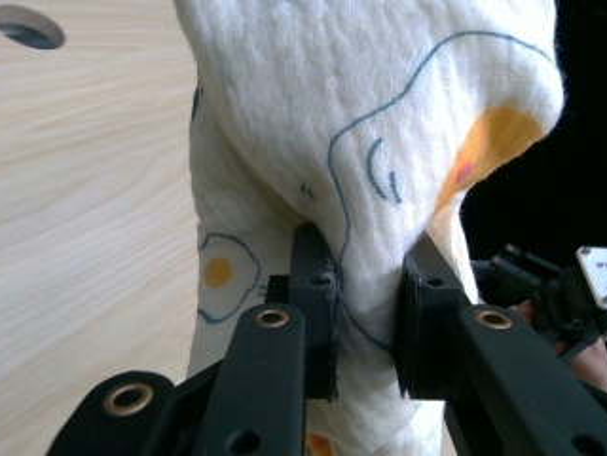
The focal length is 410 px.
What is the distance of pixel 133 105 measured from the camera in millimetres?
363

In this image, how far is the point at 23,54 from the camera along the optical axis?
327 mm

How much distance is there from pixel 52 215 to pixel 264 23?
0.24 meters

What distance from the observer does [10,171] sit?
26.9cm

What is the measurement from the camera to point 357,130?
8.3cm

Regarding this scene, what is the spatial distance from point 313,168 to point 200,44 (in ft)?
0.11

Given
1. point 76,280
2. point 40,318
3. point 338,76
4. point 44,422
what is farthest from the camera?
point 76,280

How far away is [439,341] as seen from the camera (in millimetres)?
78

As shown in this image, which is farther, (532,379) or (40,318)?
(40,318)

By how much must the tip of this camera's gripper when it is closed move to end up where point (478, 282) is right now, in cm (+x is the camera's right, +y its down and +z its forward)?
(16.3, 4.7, 29.4)

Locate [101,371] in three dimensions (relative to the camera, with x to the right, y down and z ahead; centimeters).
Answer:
(-11.3, 8.1, 23.5)

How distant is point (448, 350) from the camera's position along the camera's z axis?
7.7 centimetres

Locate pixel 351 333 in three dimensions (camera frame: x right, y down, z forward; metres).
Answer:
(0.011, 0.023, 0.091)

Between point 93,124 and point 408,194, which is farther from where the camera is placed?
point 93,124

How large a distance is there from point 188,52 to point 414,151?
1.436 ft

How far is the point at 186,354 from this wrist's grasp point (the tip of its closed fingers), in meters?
0.19

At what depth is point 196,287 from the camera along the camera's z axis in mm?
298

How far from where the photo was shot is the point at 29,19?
13.96 inches

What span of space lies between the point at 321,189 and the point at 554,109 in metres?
0.05

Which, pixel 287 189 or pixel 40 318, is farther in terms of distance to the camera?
pixel 40 318

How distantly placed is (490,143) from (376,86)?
1.21 inches

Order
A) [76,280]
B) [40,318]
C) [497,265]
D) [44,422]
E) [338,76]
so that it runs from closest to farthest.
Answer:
1. [338,76]
2. [44,422]
3. [40,318]
4. [76,280]
5. [497,265]

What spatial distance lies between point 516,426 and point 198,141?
94mm

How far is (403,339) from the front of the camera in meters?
0.09

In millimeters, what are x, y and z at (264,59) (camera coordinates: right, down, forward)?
(-8, -34, 85)

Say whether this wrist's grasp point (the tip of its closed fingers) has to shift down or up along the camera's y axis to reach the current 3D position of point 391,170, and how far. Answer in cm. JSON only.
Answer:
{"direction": "up", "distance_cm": 1.9}

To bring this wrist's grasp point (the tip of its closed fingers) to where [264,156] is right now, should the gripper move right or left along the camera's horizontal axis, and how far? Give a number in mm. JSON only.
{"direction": "left", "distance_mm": 23}
